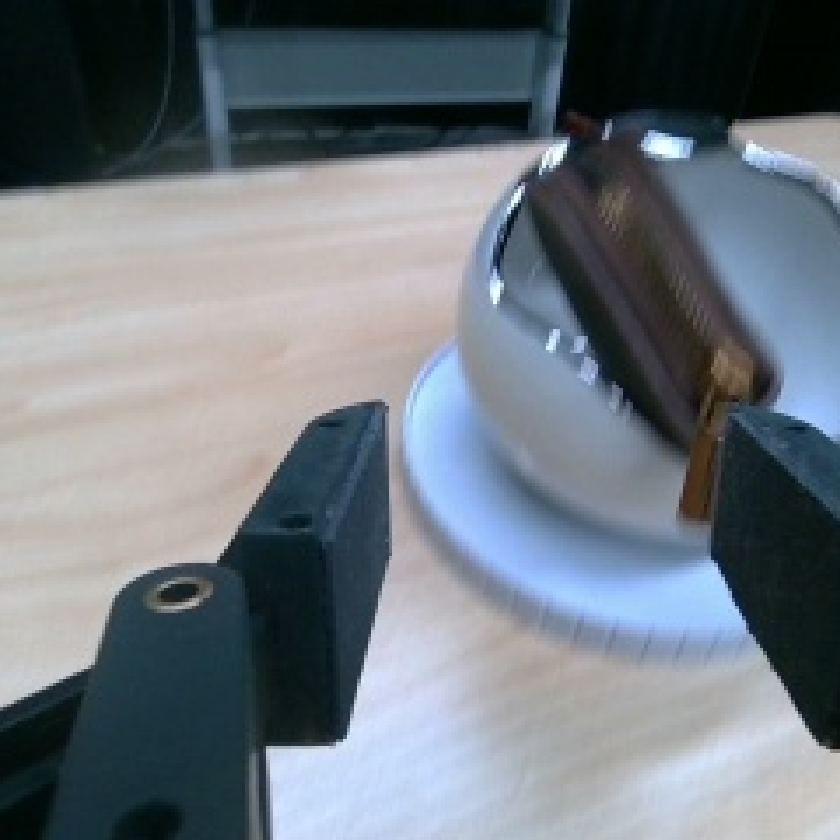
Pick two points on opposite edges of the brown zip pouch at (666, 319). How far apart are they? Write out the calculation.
Physical size ≈ 3.1 cm
Opposite edges: (600, 356), (720, 290)
Size in pixels = sqrt((720 - 600)^2 + (356 - 290)^2) = 137 px
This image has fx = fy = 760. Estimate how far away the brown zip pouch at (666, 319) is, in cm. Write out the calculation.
Depth = focal length * physical size / size in pixels = 760 * 3.1 / 137 = 17.2 cm
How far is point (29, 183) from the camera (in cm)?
149.9
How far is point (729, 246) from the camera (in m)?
0.262
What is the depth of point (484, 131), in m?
2.075
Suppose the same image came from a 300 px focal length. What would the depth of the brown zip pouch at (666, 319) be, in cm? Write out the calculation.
Depth = focal length * physical size / size in pixels = 300 * 3.1 / 137 = 6.8 cm
